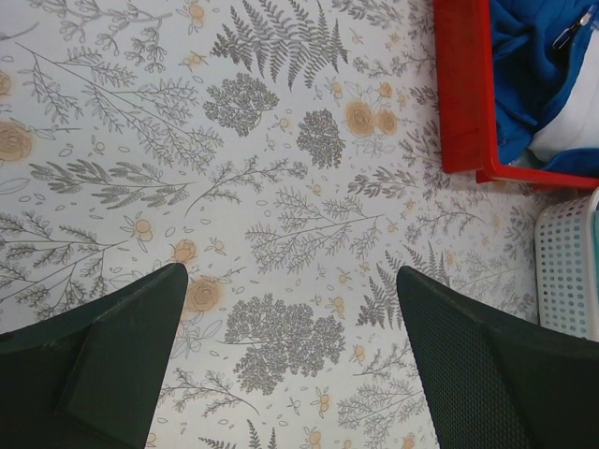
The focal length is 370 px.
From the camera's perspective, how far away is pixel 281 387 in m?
0.34

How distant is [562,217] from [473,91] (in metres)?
0.25

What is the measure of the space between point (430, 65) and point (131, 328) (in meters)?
0.49

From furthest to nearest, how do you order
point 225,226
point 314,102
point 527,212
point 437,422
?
point 527,212 > point 314,102 > point 225,226 > point 437,422

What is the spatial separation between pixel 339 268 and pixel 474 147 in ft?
0.69

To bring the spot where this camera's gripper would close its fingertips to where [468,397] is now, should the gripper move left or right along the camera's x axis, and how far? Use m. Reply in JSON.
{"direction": "right", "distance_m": 0.044}

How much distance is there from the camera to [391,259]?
0.41m

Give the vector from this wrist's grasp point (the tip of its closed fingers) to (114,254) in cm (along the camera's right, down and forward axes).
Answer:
(-13.2, 0.2, 12.6)

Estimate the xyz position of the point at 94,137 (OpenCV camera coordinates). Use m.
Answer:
(-0.148, -0.068, 0.272)

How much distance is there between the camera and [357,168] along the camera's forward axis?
39.8 centimetres

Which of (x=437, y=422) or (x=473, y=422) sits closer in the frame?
(x=473, y=422)

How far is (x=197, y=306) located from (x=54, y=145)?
16.0cm

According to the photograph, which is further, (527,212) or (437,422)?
(527,212)

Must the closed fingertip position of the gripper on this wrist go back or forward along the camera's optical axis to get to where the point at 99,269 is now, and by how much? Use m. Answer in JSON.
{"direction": "forward", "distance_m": 0.120}

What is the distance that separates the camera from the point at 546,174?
0.44m

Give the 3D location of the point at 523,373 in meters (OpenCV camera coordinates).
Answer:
(0.042, 0.027, 0.066)

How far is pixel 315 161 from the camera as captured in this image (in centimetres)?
37.1

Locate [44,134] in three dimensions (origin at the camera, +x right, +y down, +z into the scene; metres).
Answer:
(-0.175, -0.066, 0.257)

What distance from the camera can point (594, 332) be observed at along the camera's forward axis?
47.3 centimetres

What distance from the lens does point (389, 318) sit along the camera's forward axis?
409mm

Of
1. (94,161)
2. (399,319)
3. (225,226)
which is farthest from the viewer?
(399,319)

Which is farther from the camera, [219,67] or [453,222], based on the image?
[453,222]

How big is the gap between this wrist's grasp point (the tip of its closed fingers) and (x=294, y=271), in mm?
203

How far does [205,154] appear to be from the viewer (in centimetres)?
31.4

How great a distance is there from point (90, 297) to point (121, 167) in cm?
10.0

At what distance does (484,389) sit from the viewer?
0.261 feet

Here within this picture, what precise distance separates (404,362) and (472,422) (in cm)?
36.0
